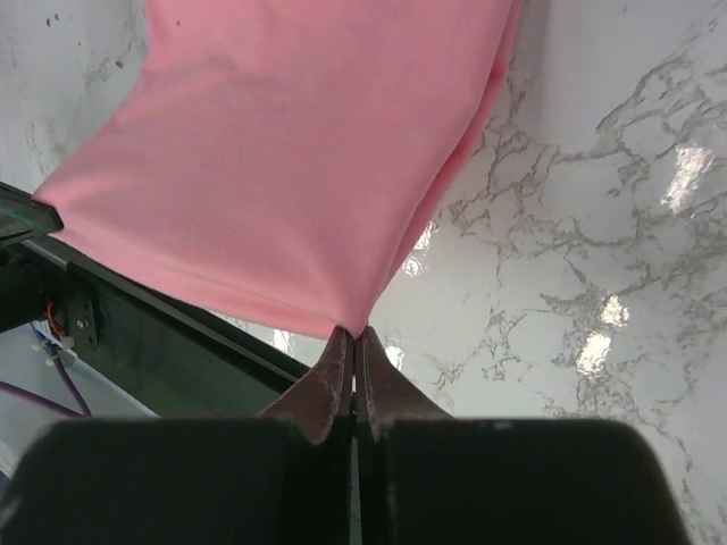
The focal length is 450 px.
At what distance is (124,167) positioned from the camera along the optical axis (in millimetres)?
234

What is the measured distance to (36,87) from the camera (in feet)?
1.175

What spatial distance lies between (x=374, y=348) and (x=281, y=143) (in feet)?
0.422

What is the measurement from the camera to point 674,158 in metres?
0.165

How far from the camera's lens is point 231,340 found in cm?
34.5

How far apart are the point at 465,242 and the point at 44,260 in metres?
0.438

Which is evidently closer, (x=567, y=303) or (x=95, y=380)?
(x=567, y=303)

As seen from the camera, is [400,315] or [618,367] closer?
[618,367]

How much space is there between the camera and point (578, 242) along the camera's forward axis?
193 mm

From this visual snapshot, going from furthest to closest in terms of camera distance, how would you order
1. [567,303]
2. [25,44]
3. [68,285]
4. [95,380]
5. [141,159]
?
[95,380]
[68,285]
[25,44]
[141,159]
[567,303]

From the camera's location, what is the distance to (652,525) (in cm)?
2.9

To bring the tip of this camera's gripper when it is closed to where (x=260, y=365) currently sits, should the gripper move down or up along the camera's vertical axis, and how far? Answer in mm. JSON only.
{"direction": "down", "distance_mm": 49}

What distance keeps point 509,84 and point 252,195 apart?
0.122 metres

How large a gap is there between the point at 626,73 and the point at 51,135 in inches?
16.49

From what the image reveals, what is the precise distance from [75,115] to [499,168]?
0.331 meters

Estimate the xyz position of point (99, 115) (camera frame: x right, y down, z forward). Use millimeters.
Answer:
(-197, -119, 330)

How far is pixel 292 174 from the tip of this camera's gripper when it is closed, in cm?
9.0

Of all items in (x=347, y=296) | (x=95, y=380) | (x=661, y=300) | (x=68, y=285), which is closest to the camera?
(x=347, y=296)

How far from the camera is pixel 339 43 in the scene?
0.660 feet

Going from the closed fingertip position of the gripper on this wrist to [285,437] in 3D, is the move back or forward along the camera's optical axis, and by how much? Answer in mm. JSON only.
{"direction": "back", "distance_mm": 113}

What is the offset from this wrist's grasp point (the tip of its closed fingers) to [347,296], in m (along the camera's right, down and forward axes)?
(-0.003, -0.013, 0.002)

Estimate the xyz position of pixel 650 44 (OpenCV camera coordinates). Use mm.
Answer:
(104, -82, 158)

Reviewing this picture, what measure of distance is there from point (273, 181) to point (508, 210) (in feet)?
0.357

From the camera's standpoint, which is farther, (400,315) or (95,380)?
(95,380)

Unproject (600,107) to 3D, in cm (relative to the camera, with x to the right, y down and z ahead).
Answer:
(9.3, -6.5, 17.1)

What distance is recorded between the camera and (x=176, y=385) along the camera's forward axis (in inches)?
15.73

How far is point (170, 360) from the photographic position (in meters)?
0.392
